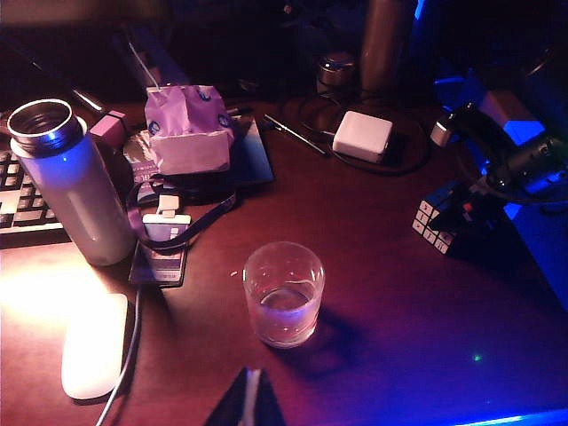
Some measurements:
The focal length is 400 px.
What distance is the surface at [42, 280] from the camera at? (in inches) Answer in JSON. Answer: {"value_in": 18.9}
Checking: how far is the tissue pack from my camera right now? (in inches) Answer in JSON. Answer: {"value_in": 20.6}
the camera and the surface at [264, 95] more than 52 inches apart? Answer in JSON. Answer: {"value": false}
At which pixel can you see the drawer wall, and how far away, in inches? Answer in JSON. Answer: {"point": null, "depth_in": null}
